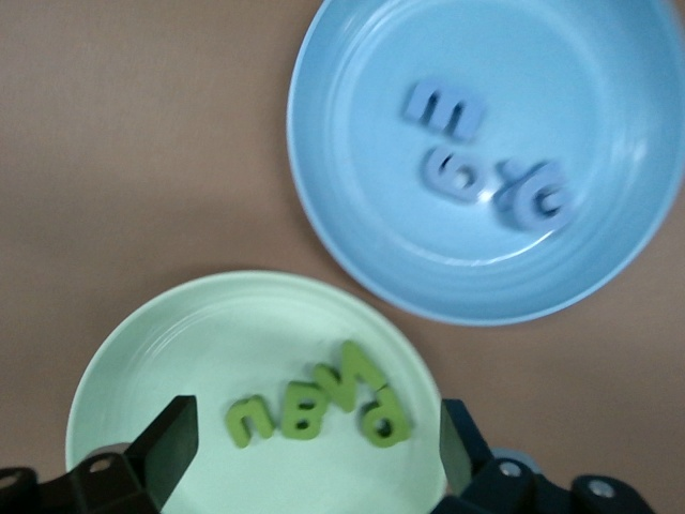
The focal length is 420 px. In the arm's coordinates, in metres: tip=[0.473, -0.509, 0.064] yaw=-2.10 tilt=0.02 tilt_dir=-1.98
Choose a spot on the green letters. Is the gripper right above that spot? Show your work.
Green letters: pixel (320, 405)
Where the gripper would land: (324, 365)
Offset right in the image ≈ -0.004 m
Offset up in the image ≈ -0.022 m
Image right, in the arm's axes = (cos(yaw), sin(yaw)) = (cos(-2.10), sin(-2.10)) = (-0.505, -0.863)
Image up, in the arm's axes = (-sin(yaw), cos(yaw)) = (0.863, -0.505)
Move = offset right × image right + offset up × image up = -0.004 × (-0.505, -0.863) + (-0.022) × (0.863, -0.505) = (-0.017, 0.015) m
Goal = tip + move = (0.473, -0.509) + (-0.017, 0.015) = (0.456, -0.494) m
Length of the move = √((-0.017)² + 0.015²) = 0.023 m
Lined up (within 0.02 m)? 0.023 ≥ 0.02, so no
